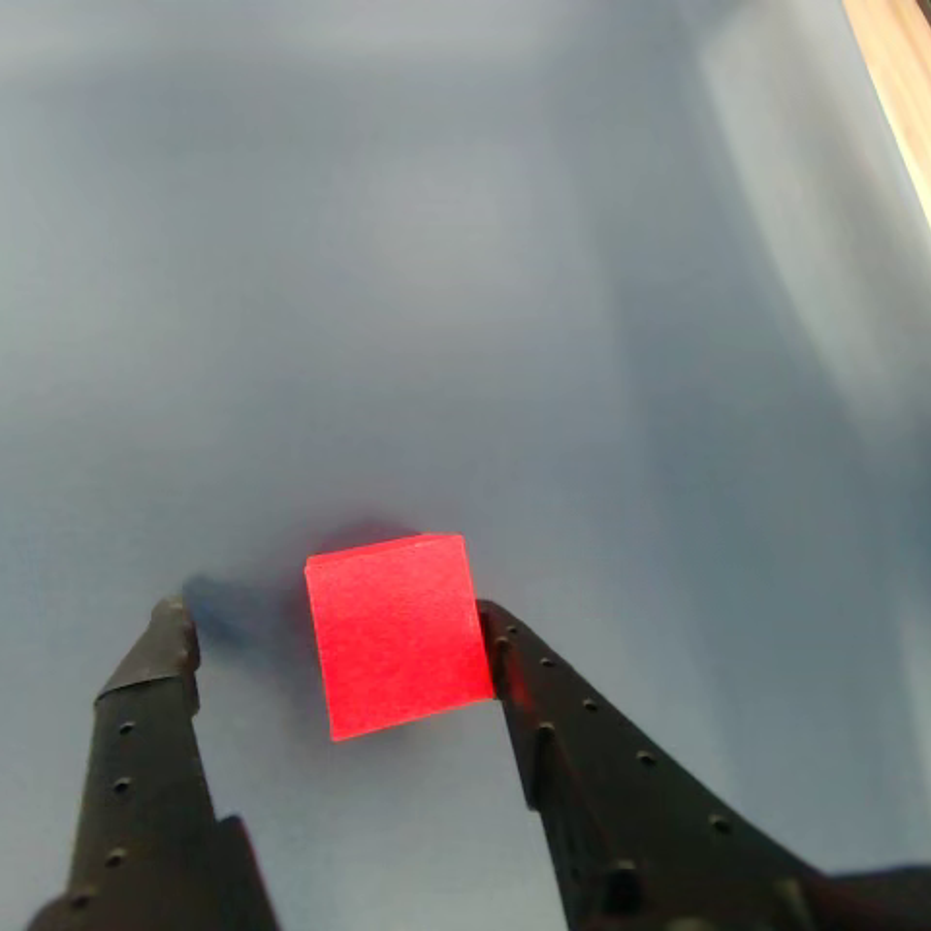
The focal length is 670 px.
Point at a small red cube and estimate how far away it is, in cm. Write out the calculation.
Location: (402, 650)
Edges: (380, 543), (413, 718)
Apparent span = sqrt((413 - 380)**2 + (718 - 543)**2) = 178 px
Actual span ~ 3.4 cm
Distance from the camera = focal length * actual span / apparent span = 670 * 3.4 / 178 = 12.8 cm
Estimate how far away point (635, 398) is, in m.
0.194
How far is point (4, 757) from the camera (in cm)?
14.6
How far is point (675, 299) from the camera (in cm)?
20.1
